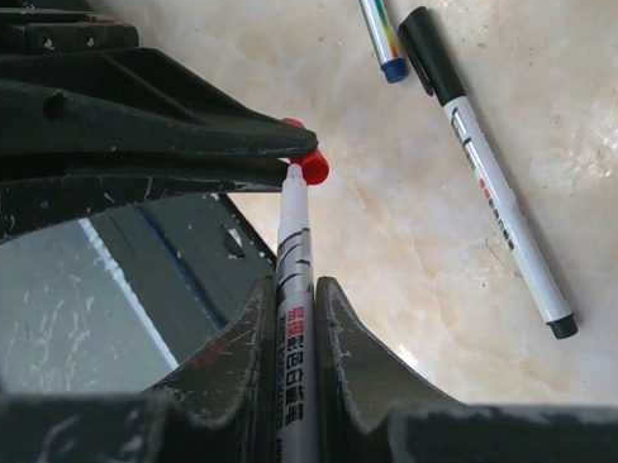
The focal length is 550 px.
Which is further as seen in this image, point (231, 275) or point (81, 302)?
point (81, 302)

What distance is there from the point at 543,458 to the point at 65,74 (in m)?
0.18

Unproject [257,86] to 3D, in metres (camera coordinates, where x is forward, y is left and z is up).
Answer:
(0.293, 0.027, 0.078)

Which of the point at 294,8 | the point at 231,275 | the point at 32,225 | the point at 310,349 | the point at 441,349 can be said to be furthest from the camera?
the point at 231,275

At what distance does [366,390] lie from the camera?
0.08 meters

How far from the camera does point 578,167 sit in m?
0.20

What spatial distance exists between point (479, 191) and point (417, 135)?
0.121 ft

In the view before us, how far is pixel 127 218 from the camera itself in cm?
38.3

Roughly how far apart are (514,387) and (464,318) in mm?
34

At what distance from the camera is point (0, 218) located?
0.522ft

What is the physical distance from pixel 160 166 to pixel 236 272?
0.515ft

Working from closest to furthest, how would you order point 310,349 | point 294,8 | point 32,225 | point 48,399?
point 48,399
point 310,349
point 32,225
point 294,8

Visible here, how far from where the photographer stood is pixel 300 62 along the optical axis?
272 mm

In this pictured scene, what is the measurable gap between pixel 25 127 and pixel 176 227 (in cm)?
20.6

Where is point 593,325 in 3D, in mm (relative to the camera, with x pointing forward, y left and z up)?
(204, -107, -35)

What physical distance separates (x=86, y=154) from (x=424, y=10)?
143 millimetres

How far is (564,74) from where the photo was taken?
0.641 feet

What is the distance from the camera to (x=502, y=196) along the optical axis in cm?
20.9

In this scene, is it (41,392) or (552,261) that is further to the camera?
(41,392)

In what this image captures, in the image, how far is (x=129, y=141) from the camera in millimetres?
165

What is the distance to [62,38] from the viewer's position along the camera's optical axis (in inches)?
7.03

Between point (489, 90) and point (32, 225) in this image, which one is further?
point (489, 90)

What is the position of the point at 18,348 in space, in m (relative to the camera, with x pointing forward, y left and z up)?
(0.544, 0.286, -0.115)
